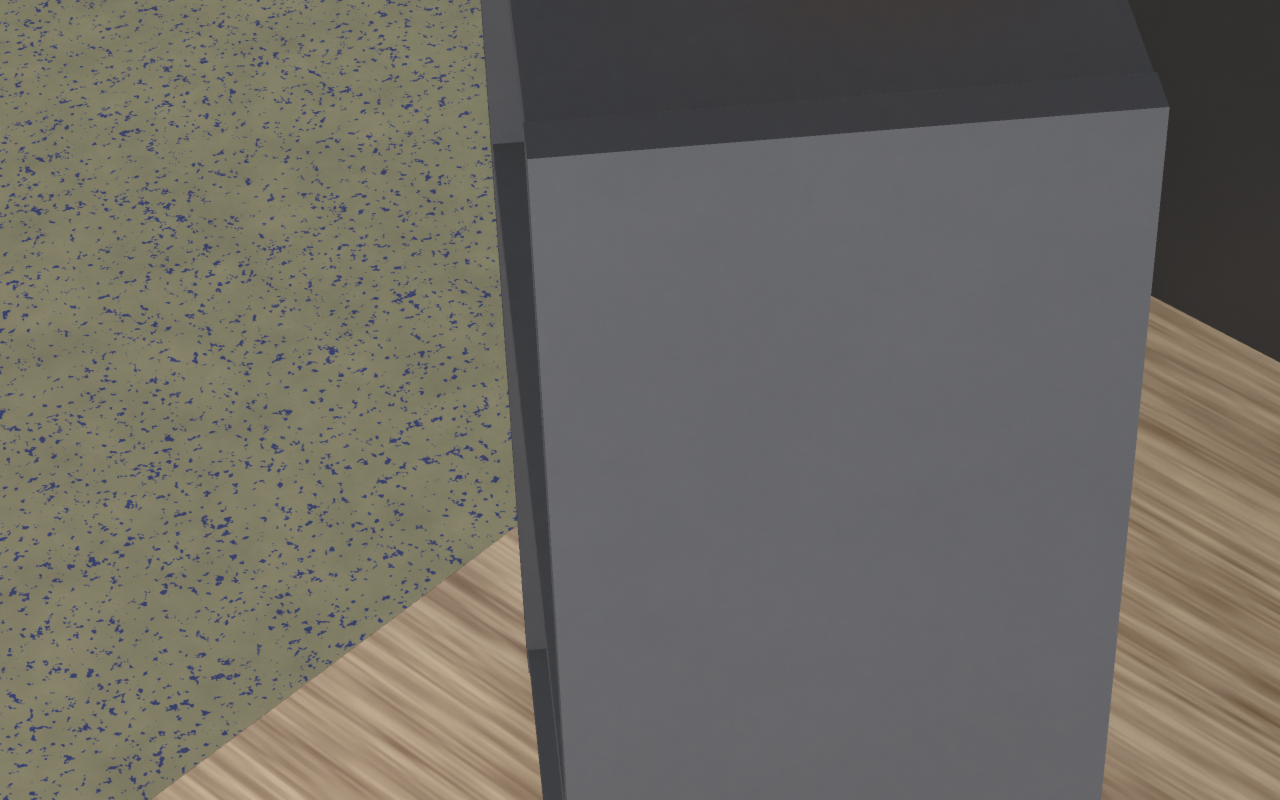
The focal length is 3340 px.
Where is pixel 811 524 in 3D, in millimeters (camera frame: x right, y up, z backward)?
(44, -32, -863)

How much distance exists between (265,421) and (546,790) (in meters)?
1.57

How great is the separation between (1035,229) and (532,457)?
321 mm

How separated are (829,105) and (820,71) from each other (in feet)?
0.05

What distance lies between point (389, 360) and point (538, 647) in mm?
1549

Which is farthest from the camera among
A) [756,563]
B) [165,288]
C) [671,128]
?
[165,288]

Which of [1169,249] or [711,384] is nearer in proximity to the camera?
[711,384]

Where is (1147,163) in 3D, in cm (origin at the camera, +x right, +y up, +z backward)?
(12.1, 5.6, -79.5)

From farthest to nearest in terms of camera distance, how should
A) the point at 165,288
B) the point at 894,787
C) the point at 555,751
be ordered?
the point at 165,288 > the point at 555,751 > the point at 894,787

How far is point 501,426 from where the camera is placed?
9.379ft

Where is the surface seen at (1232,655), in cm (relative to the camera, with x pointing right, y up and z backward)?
(24.9, -10.7, -140.1)

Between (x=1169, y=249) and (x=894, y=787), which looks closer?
(x=894, y=787)

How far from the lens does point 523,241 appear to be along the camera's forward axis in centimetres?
117.5

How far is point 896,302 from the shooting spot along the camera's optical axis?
0.82 metres

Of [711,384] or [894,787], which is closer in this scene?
[711,384]

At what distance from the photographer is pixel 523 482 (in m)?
1.33

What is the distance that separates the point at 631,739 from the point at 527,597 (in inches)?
18.32

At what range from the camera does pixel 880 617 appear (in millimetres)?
889

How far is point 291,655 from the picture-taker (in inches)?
104.82

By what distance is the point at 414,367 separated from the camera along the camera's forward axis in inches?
114.92

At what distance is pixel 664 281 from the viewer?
0.80 meters

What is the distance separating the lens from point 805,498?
33.73 inches

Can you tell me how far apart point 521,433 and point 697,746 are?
0.41 meters
